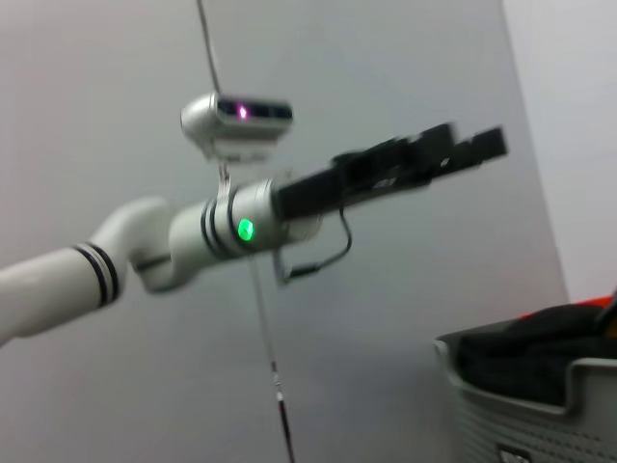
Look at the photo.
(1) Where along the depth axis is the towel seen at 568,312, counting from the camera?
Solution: approximately 52.8cm
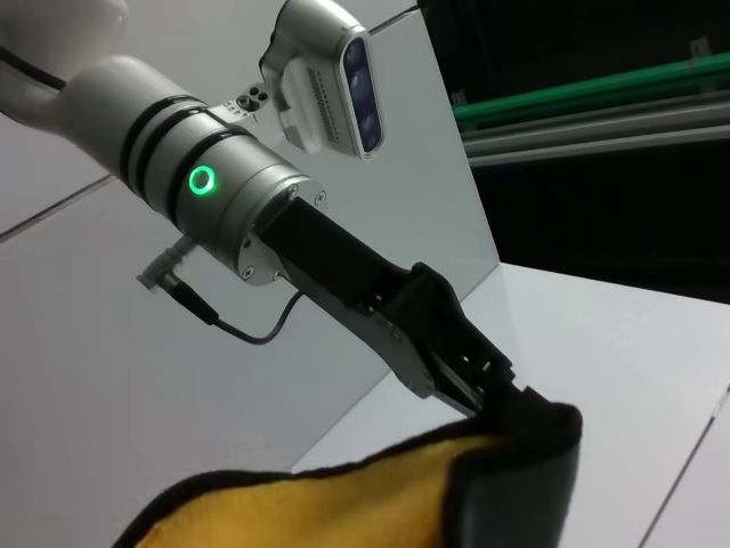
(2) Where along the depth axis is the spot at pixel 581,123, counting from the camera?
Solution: approximately 233.0cm
